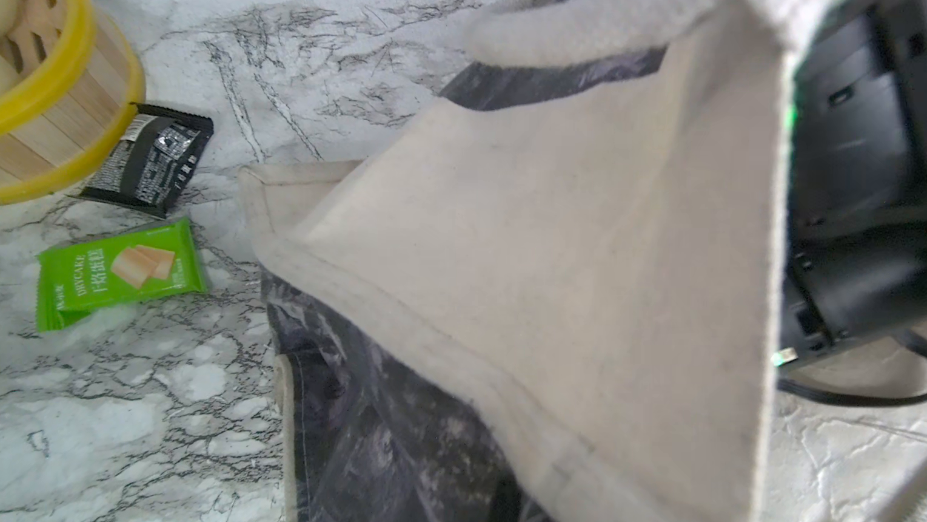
Input: Rejecting the object shown higher in the frame, which of the green packet @ (x=120, y=272) or the black packet @ (x=151, y=159) would be chosen?
(A) the black packet (B) the green packet
Output: B
Input: Turning the camera which way, left or right, would succeed in moving the black packet @ (x=151, y=159) toward the centre of the frame?
(A) right (B) left
Output: B
Input: If this photo were printed mirror-reversed across a two-page spread, which page would the black packet @ (x=151, y=159) be on, left or right?
(A) right (B) left
Output: A
